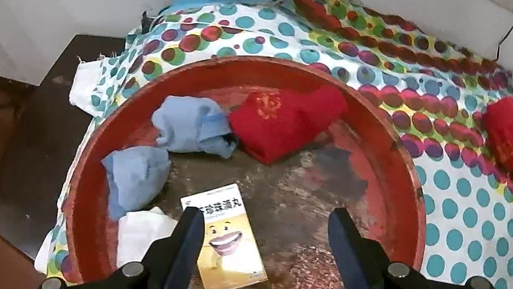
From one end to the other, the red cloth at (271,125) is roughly 10.1 cm.
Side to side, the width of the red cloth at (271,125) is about 5.5 cm.
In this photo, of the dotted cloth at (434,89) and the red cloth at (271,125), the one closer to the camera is the red cloth.
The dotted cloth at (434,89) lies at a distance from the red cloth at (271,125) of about 24.9 cm.
